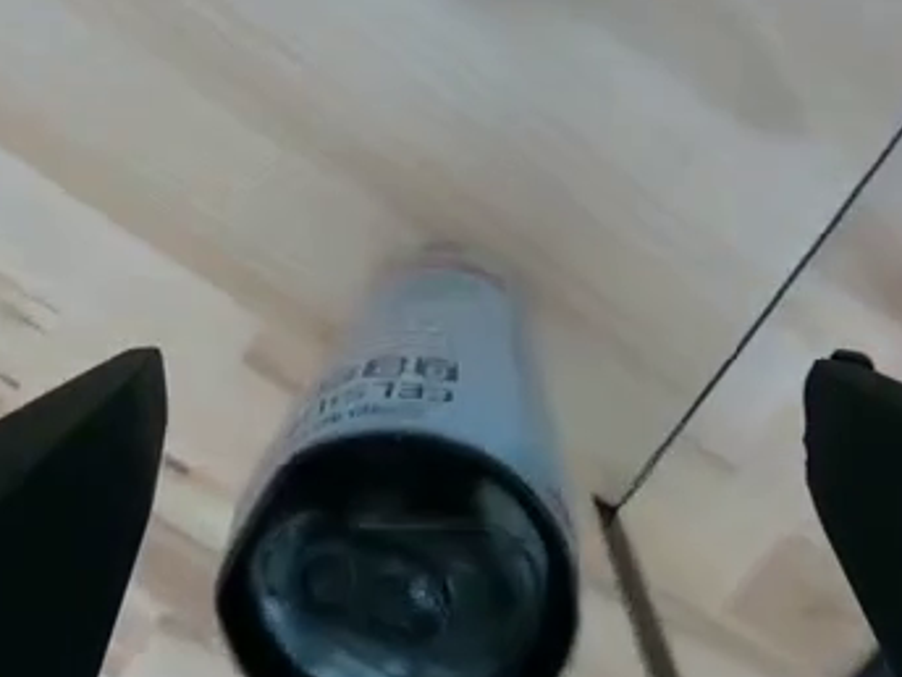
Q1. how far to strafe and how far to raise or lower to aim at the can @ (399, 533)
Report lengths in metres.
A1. 0.012 m to the left, 0.026 m down

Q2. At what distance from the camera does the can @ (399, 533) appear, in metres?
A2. 0.123 m

